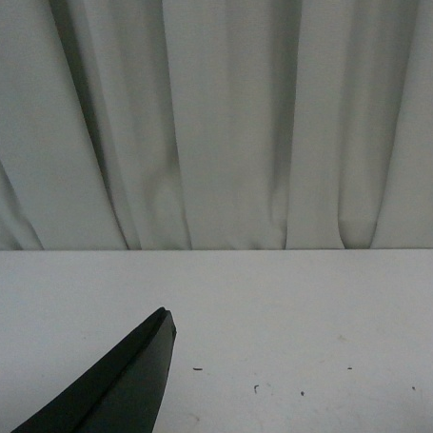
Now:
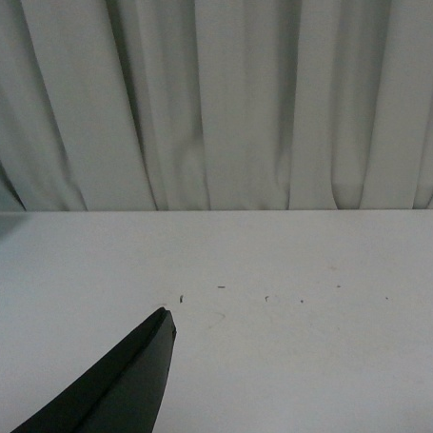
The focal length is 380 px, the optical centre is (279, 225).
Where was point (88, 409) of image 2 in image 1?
on the gripper
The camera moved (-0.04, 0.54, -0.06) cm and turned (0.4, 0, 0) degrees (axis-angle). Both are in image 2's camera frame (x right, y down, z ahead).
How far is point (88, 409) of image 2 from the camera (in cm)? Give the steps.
In image 1: it moves with the camera, so can't triangulate
Depth by eye: about 6.7 cm
